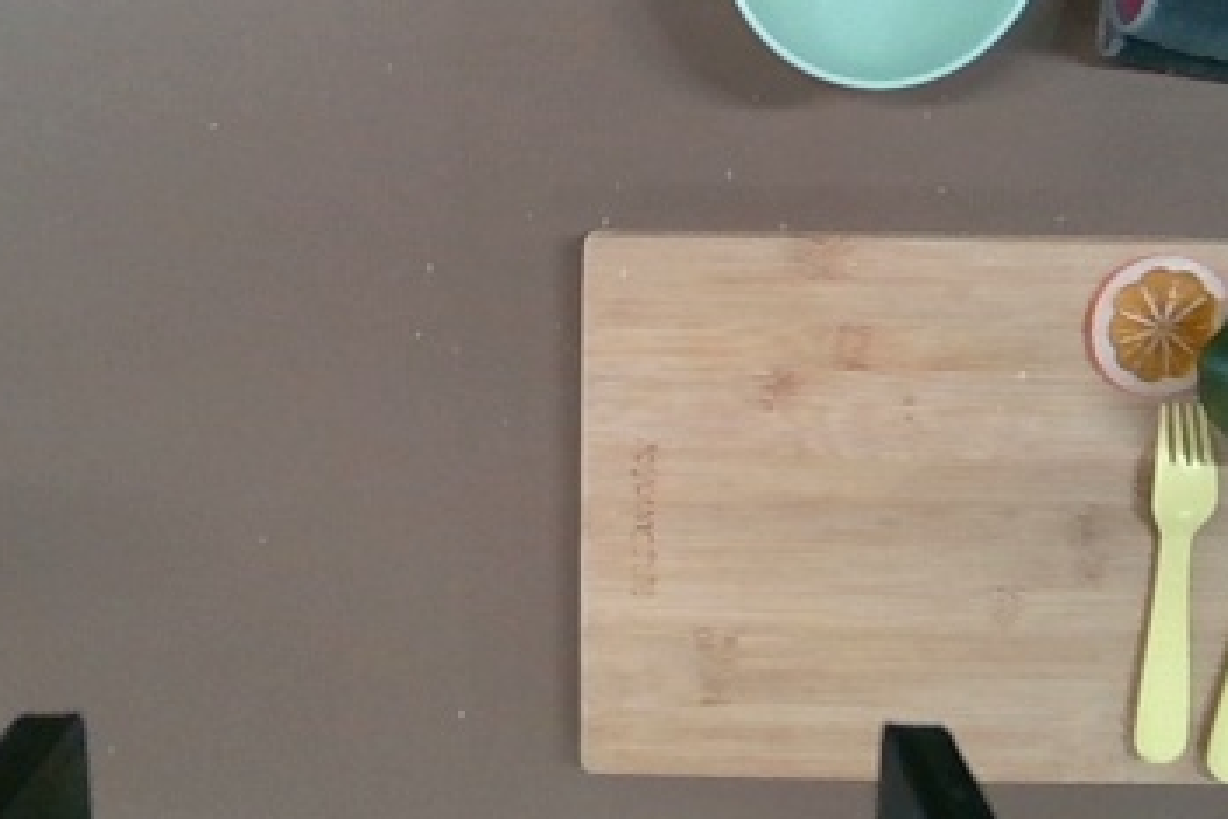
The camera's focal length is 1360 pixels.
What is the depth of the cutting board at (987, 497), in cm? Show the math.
Physical size ≈ 23.6 cm
Edge pixels: (984, 774), (991, 239)
Apparent size = sqrt((991 - 984)^2 + (774 - 239)^2) = 535 px
Depth = focal length * physical size / apparent size = 1360 * 23.6 / 535 = 60.0 cm
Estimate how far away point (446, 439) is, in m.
0.582
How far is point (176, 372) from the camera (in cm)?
58.1
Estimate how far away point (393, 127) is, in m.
0.560
